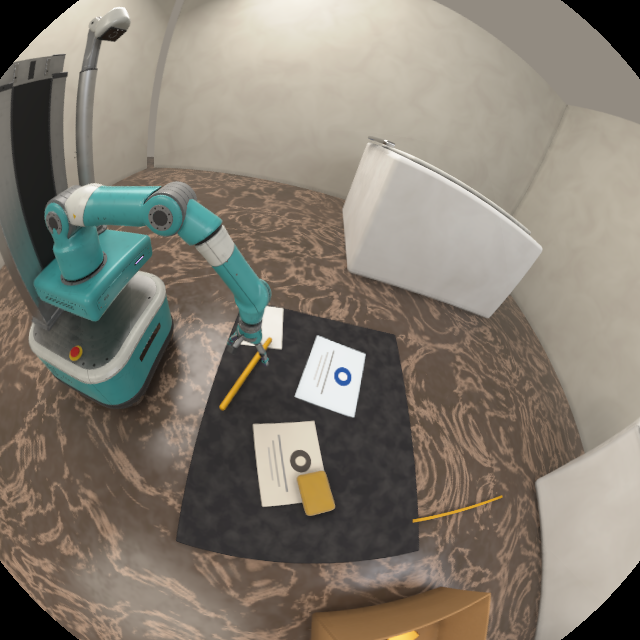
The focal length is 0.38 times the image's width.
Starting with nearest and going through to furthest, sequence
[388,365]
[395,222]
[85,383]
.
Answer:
[85,383] < [388,365] < [395,222]

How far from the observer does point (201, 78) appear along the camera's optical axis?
140.2 centimetres

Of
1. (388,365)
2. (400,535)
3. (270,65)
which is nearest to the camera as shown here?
(400,535)

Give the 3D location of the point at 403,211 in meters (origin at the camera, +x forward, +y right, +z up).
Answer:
(1.107, 0.430, 0.559)

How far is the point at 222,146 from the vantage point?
6.693 ft

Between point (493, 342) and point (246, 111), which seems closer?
point (493, 342)

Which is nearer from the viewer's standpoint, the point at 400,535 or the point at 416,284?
the point at 400,535

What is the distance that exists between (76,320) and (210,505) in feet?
2.160

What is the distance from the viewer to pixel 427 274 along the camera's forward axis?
137.4cm

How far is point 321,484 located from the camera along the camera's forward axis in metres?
0.577

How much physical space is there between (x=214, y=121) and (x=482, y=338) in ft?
10.631

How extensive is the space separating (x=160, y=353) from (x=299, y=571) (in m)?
0.792

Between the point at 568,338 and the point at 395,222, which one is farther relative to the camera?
the point at 568,338

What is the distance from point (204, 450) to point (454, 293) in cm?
162.9

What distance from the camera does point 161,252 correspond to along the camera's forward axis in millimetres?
1103

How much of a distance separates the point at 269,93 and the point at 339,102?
28.21 inches

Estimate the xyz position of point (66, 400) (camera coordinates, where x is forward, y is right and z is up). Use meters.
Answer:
(0.473, -0.889, -0.282)

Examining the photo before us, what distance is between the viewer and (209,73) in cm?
137.4

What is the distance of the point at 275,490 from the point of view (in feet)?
1.821

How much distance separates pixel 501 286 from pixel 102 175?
144.52 inches

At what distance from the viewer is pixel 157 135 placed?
181.2cm

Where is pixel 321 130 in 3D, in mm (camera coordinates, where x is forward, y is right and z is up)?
(1943, 15, 1941)

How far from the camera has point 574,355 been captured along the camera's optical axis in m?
1.315
